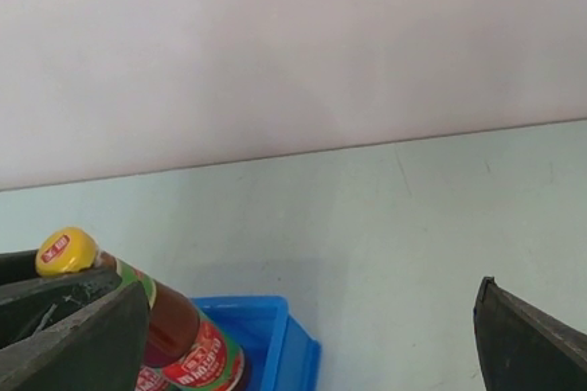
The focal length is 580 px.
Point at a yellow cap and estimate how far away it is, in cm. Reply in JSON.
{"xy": [66, 253], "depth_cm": 31.4}
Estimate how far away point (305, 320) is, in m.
0.54
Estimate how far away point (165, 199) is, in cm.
69.8
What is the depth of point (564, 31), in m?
0.48
